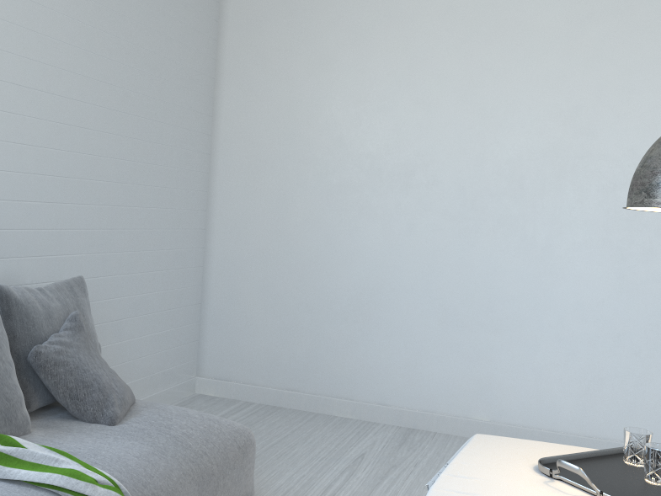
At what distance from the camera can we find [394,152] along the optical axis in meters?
5.42

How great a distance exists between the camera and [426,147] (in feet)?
17.6

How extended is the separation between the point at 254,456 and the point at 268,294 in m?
2.28

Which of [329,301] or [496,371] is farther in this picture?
[329,301]

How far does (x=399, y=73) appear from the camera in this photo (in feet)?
17.7

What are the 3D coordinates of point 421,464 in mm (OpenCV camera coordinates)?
(561, 1337, 4633)

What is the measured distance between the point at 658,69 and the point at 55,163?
3.79 meters

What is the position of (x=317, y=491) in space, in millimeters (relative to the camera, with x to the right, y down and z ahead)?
(-69, 1320, 4052)

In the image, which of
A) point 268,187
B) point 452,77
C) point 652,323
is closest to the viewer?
point 652,323

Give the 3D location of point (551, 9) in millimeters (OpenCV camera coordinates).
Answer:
(1493, -1608, 5077)

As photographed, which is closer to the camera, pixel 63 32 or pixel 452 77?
pixel 63 32

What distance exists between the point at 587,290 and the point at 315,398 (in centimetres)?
210

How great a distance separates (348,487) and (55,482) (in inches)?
80.4

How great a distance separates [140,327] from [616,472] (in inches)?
135

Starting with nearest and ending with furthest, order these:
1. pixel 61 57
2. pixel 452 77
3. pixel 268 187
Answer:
pixel 61 57 → pixel 452 77 → pixel 268 187

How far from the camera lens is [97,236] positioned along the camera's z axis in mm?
4530

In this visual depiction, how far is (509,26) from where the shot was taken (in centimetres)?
516

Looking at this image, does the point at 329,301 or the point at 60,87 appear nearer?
the point at 60,87

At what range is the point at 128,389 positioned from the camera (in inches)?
135

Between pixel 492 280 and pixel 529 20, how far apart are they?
1.79 meters

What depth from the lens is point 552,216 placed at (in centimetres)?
511

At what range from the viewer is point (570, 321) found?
16.7 feet

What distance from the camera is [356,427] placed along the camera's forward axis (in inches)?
210
